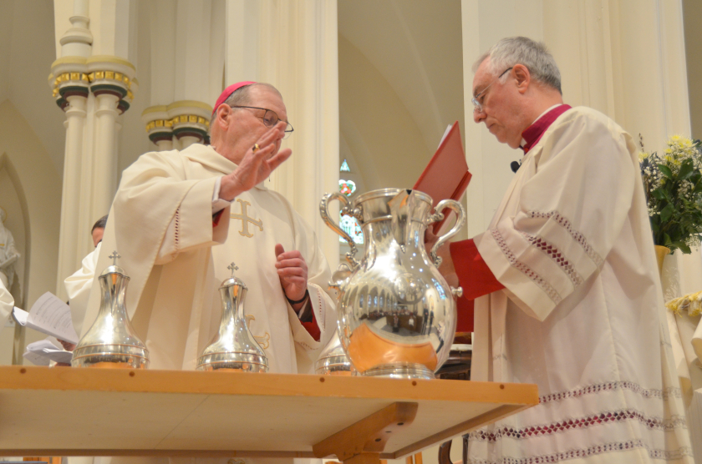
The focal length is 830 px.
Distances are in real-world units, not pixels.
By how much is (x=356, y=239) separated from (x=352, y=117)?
2.15 m

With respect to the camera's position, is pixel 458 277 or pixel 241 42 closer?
pixel 458 277

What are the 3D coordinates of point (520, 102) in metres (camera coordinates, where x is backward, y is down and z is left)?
(-3.09, -0.48, -0.63)

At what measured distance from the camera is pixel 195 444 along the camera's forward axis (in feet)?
7.70

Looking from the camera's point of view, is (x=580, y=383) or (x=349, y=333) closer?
(x=349, y=333)

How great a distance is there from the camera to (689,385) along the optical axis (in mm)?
3496

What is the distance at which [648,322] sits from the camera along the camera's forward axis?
2660 millimetres

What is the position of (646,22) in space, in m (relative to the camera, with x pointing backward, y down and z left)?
(-4.58, -1.16, -1.63)

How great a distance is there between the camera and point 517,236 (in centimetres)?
262

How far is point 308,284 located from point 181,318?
602 mm

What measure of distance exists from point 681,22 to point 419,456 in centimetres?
350

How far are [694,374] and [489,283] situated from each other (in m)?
1.37

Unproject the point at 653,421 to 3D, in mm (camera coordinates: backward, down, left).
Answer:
(-2516, 572, -913)

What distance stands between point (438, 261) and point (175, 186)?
1.01 m

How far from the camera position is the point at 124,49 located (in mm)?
10412

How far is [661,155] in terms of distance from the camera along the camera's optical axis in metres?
4.03

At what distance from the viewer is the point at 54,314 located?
4796mm

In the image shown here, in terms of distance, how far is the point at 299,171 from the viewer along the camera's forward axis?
6.33m

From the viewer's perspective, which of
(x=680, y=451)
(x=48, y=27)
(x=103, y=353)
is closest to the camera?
(x=103, y=353)

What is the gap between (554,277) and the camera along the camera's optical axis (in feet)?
8.39

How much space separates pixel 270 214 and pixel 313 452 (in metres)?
1.30

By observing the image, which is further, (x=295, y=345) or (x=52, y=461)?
(x=52, y=461)

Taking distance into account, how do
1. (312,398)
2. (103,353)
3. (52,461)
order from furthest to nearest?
1. (52,461)
2. (103,353)
3. (312,398)
